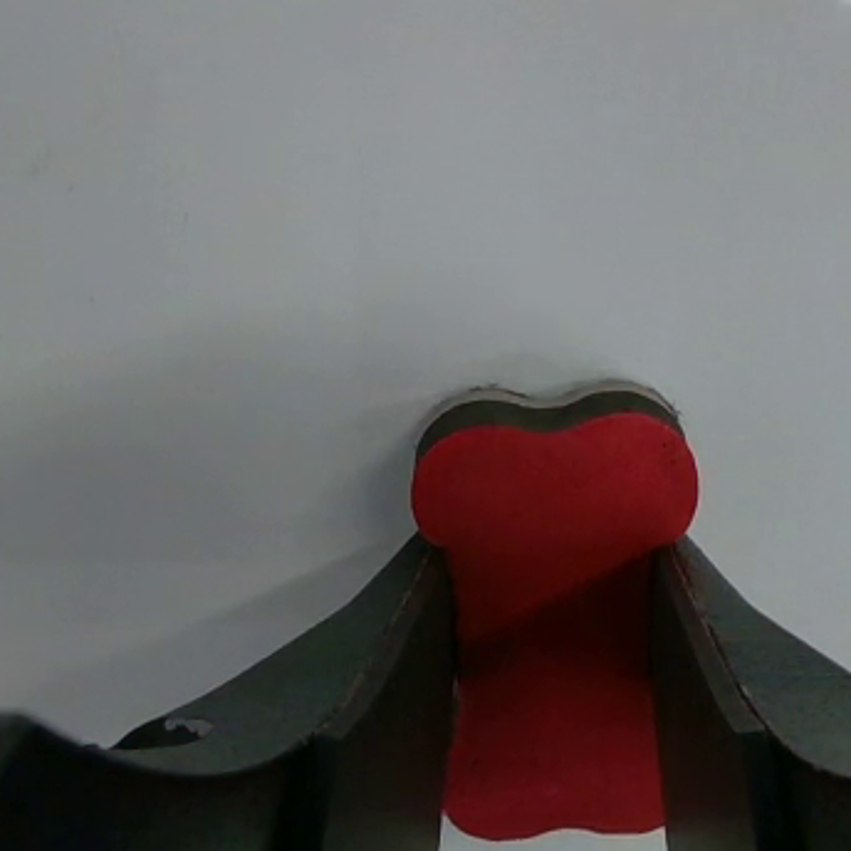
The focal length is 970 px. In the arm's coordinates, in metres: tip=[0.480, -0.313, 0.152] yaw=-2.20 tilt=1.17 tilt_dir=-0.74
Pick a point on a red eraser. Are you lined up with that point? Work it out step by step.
Red eraser: at (555, 488)
Going straight down, the gripper lands at: (553, 547)
Offset right in the picture ≈ -0.005 m
Offset up in the picture ≈ 0.004 m
Picture right, in the arm's axes = (cos(yaw), sin(yaw)) = (cos(-2.20), sin(-2.20)) = (-0.589, -0.808)
Picture up, in the arm's axes = (-sin(yaw), cos(yaw)) = (0.808, -0.589)
Move = offset right * picture right + offset up * picture up = -0.005 * (-0.589, -0.808) + 0.004 * (0.808, -0.589) = (0.006, 0.002) m
Target = tip + move = (0.480, -0.313) + (0.006, 0.002) = (0.486, -0.311) m
Length of the move = sqrt(0.006^2 + 0.002^2) = 0.006 m
Lined up (within 0.02 m)? 0.006 < 0.02, so yes
